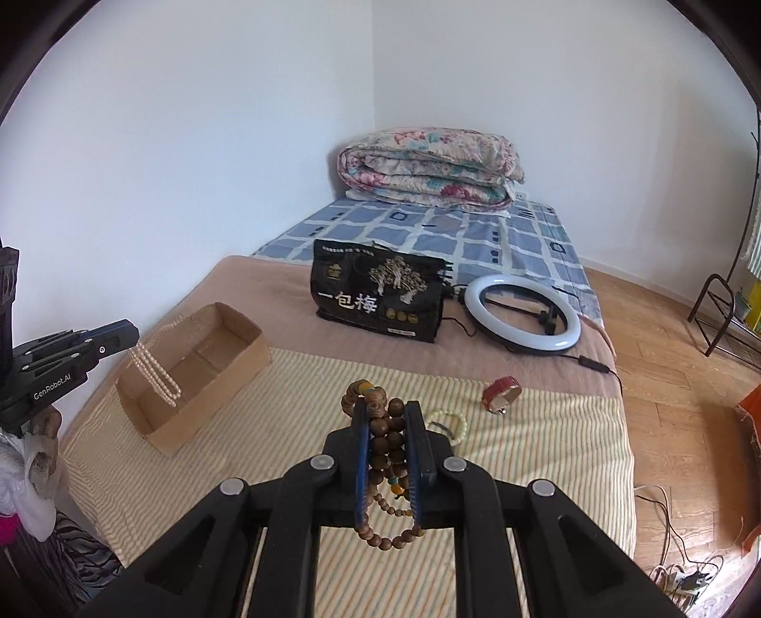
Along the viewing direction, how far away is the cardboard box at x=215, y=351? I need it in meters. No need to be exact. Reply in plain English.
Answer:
From the viewpoint of this photo, the cardboard box at x=215, y=351 is 0.47 m away.
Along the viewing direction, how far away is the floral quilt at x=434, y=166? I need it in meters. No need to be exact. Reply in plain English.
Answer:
From the viewpoint of this photo, the floral quilt at x=434, y=166 is 0.99 m away.
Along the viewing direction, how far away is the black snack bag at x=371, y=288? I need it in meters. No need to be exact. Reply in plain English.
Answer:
From the viewpoint of this photo, the black snack bag at x=371, y=288 is 0.49 m away.
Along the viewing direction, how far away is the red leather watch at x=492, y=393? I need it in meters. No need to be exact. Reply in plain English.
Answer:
From the viewpoint of this photo, the red leather watch at x=492, y=393 is 0.36 m away.
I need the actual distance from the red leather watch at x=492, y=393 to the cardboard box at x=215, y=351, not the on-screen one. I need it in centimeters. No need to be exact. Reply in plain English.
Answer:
Measured in 3D, the distance from the red leather watch at x=492, y=393 to the cardboard box at x=215, y=351 is 47 cm.
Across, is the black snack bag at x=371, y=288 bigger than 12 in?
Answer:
no
